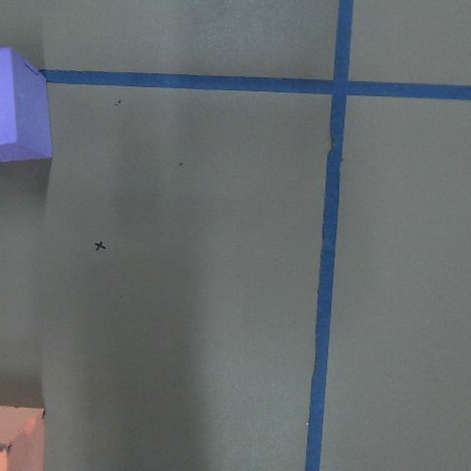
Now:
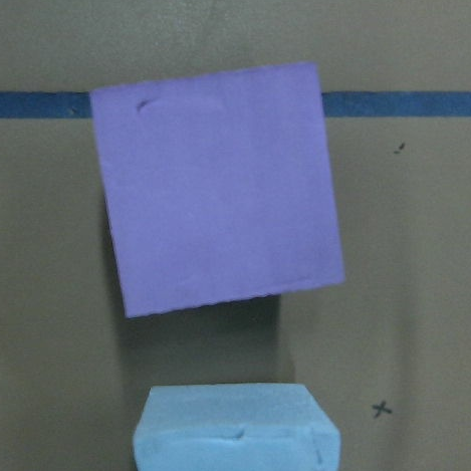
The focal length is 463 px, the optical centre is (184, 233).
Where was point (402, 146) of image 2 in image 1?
[119, 101]
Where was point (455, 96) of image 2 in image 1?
[151, 76]
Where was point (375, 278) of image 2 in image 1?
[101, 172]
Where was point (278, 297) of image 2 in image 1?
[48, 177]
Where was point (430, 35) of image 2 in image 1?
[139, 43]
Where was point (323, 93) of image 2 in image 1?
[79, 71]
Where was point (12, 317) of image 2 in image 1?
out of view
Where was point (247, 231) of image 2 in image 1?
out of view
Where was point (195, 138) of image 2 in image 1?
out of view
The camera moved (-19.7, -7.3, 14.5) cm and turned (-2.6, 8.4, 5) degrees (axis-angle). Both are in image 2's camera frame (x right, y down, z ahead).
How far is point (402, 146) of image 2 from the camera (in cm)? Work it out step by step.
Match in image 1: (119, 101)
Lens distortion: small
Without the rotation = (119, 101) rotated by (2.6, -8.4, -5) degrees = (33, 83)
Shift in x = 33 - 402 = -369 px
Pixels from centre = 33 - 184 = -151 px
Depth = (focal length · move right - pixels from centre · move ahead) / shift = (463 · (-19.7) - (-151) · 14.5) / (-369) = (-9121.1 - (-2189.5)) / (-369) = -6931.6 / (-369) = 18.8 cm
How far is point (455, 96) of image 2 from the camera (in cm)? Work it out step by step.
Match in image 1: (151, 76)
Lens distortion: small
Without the rotation = (151, 76) rotated by (2.6, -8.4, -5) degrees = (65, 55)
Shift in x = 65 - 455 = -390 px
Pixels from centre = 65 - 184 = -119 px
Depth = (focal length · move right - pixels from centre · move ahead) / shift = (463 · (-19.7) - (-119) · 14.5) / (-390) = (-9121.1 - (-1725.5)) / (-390) = -7395.6 / (-390) = 19.0 cm
